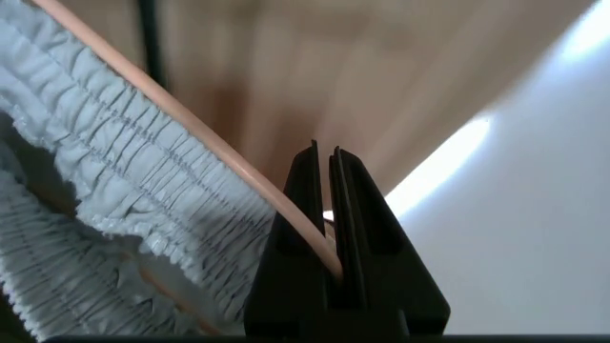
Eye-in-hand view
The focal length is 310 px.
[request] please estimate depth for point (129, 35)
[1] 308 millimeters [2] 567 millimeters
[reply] 2
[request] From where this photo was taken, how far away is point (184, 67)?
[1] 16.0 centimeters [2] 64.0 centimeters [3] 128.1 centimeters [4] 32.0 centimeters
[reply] 2
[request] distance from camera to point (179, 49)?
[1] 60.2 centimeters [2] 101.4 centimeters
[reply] 1
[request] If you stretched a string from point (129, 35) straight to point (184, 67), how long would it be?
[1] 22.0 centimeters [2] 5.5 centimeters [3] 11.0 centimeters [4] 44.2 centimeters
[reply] 3
